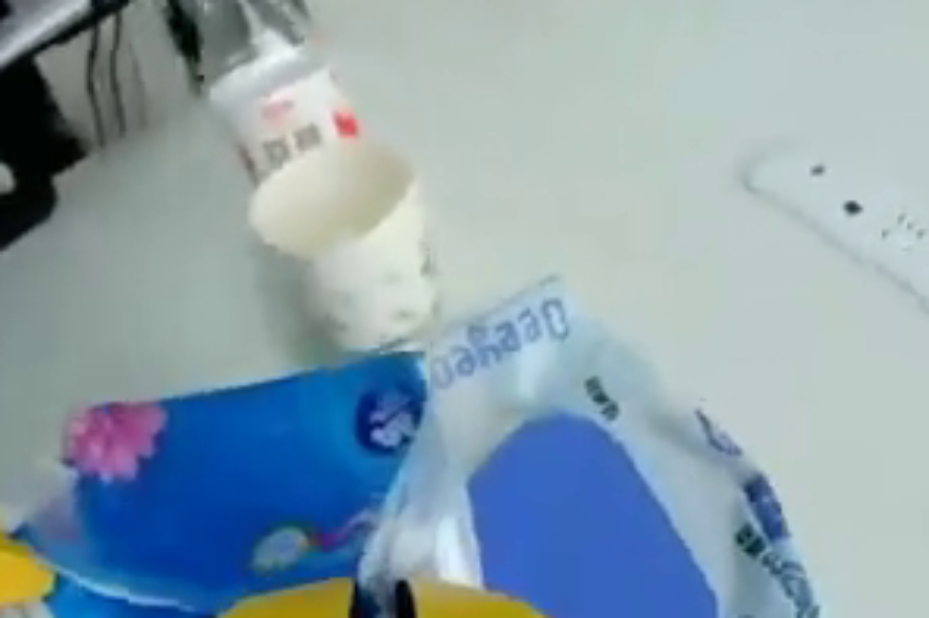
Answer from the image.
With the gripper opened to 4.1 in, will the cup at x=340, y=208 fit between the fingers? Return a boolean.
true
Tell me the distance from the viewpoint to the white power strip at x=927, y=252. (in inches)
8.9 in
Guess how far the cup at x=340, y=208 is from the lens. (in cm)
25.1 cm
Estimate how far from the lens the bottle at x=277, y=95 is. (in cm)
26.5 cm
